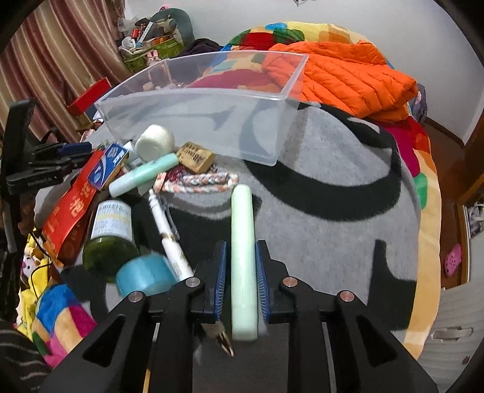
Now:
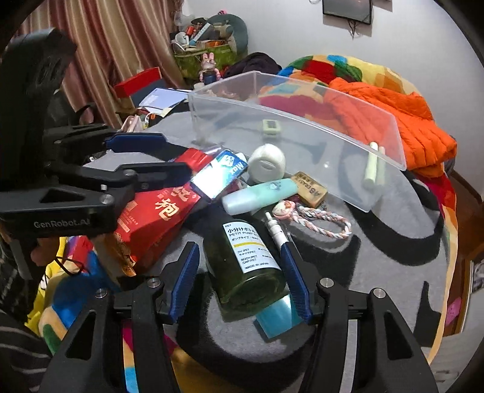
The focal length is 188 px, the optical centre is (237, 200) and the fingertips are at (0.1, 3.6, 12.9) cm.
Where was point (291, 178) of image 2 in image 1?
[178, 150]
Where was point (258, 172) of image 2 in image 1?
[145, 154]
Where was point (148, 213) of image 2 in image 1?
[65, 214]
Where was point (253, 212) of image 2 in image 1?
[141, 192]
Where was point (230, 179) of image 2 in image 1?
[114, 168]
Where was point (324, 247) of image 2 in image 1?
[208, 213]
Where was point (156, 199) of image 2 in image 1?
[71, 201]
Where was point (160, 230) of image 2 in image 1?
[71, 225]
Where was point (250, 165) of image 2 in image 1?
[137, 150]
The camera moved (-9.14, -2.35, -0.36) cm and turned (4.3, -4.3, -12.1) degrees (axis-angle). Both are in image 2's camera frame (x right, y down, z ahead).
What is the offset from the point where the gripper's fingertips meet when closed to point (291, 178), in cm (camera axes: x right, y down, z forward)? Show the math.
Same point in image 1: (178, 150)
Lens distortion: small
With the camera's turn undone = (178, 150) rotated by (-4.3, 4.3, 12.1) degrees = (204, 156)
Shift in x = 204 - 291 = -87 px
Pixels from centre = 204 - 237 = -33 px
Depth = (focal length * move right - pixels from centre * move ahead) / shift = (188 * (-9.14) - (-33) * (-0.36)) / (-87) = (-1718.32 - 11.88) / (-87) = -1730.2 / (-87) = 19.9 cm
Right of the camera = (x - centre x) * depth / focal length = (291 - 237) * 19.9 / 188 = 5.7 cm
Down from the camera = (y - centre y) * depth / focal length = (178 - 200) * 19.9 / 188 = -2.3 cm
From the fingertips = (right, down, depth) - fingertips = (5.7, -2.3, 19.9) - (0.1, 3.6, 12.9) = (5.6, -5.9, 7.0) cm
Would the fingertips close on that exact spot? no
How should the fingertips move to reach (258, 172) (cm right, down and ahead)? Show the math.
Same point in image 1: (145, 154)
Lens distortion: too large to triangulate
Depth ~ 18.5 cm
Right of the camera = (x - centre x) * depth / focal length = (258 - 237) * 18.5 / 188 = 2.1 cm
Down from the camera = (y - centre y) * depth / focal length = (172 - 200) * 18.5 / 188 = -2.8 cm
From the fingertips = (right, down, depth) - fingertips = (2.1, -2.8, 18.5) - (0.1, 3.6, 12.9) = (2.0, -6.4, 5.6) cm
Would the fingertips close on that exact spot? no
